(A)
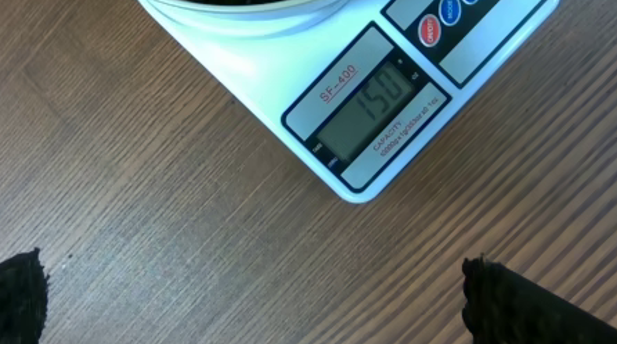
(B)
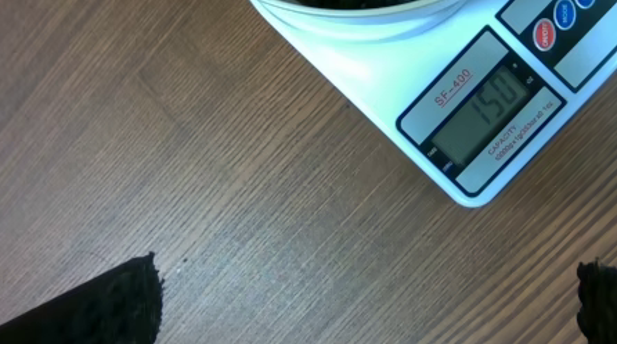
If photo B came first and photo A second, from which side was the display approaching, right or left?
Right.
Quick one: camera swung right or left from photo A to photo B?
Left.
